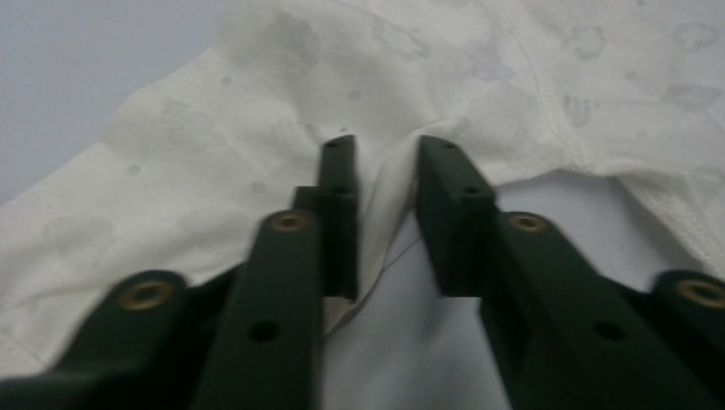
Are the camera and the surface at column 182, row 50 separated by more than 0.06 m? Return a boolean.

True

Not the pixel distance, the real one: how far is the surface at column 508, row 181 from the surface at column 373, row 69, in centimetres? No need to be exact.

5

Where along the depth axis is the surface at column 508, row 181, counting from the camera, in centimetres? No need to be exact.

10

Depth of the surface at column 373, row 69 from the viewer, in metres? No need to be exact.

0.11

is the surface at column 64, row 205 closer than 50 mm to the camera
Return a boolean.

False

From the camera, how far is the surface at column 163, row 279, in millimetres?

64

